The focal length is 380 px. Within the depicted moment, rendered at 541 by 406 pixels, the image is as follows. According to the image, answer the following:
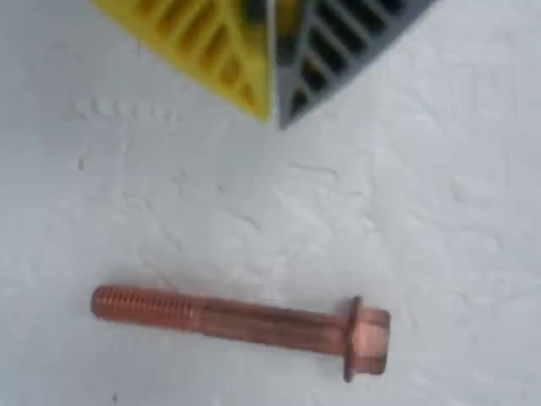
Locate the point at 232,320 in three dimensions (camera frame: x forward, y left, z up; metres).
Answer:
(0.156, 0.015, -0.047)

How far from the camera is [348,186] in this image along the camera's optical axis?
6.90 inches

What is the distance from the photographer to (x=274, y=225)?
172mm

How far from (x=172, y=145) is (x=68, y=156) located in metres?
0.048

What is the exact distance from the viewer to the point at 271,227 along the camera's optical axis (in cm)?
17.2

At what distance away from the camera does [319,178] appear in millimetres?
176

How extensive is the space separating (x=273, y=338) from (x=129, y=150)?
10.6 centimetres

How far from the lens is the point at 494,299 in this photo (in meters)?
0.169

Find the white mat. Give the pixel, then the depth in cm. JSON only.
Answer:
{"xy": [423, 211], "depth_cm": 17.3}

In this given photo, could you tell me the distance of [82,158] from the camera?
178 mm

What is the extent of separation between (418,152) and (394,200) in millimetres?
25

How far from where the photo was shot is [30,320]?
0.168m

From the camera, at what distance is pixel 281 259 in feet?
0.557

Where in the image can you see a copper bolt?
(245, 323)

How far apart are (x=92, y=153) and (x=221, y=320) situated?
3.81 inches

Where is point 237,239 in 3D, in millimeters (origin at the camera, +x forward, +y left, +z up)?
(171, 14, -16)
